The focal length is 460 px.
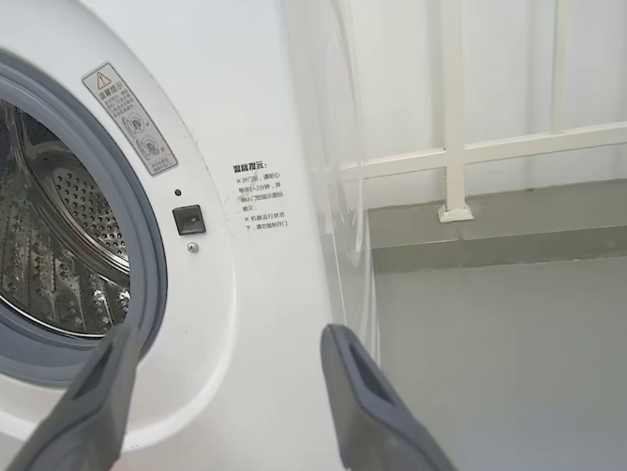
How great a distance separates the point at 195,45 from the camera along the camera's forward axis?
0.24 metres

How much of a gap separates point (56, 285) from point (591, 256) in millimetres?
894

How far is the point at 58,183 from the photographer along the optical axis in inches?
24.93

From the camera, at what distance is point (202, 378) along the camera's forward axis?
0.36m

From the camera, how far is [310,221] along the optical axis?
0.28 m

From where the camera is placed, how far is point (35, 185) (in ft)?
2.03

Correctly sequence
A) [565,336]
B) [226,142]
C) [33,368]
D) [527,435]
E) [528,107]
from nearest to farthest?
[226,142]
[33,368]
[527,435]
[565,336]
[528,107]

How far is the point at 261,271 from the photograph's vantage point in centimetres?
29.5

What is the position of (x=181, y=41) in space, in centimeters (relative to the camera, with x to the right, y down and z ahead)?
(-6.9, -10.3, 24.0)

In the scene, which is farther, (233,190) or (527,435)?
(527,435)

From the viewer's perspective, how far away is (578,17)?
2.811 feet

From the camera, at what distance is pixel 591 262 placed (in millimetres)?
910

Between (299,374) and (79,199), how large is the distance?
473 millimetres

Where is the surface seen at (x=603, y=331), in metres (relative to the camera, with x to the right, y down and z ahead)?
(0.419, 0.143, 0.761)

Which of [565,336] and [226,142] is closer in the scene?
[226,142]

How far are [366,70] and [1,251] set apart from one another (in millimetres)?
694

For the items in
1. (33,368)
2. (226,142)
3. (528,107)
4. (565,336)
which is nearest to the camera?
(226,142)

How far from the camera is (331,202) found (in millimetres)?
308

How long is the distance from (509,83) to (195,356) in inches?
31.09

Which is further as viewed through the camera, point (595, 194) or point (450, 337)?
point (595, 194)

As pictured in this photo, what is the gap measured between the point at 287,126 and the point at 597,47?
824 millimetres

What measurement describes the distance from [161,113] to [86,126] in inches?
2.29

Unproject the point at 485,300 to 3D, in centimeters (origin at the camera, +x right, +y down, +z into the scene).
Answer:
(28.8, 11.3, 86.1)
